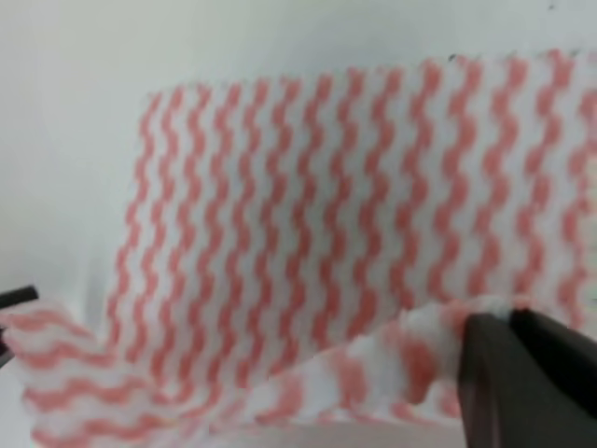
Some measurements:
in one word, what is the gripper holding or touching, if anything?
fabric
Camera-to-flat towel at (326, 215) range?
20.9 cm
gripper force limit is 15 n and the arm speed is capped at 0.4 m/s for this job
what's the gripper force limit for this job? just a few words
15 n
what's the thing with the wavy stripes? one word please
cloth
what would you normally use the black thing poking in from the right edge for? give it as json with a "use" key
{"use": "gripping things"}
